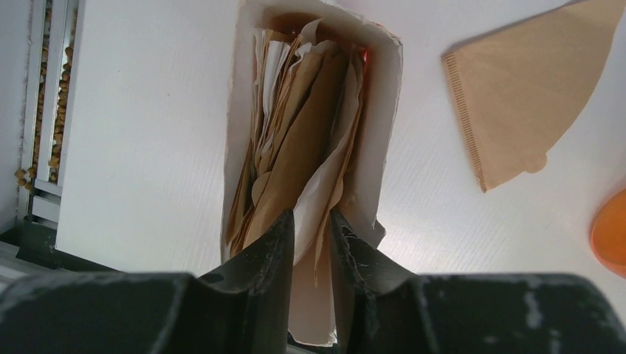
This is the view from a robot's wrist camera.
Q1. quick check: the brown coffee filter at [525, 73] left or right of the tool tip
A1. My answer: right.

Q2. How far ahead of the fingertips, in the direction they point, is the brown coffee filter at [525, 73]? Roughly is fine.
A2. The brown coffee filter at [525, 73]: 5 inches.

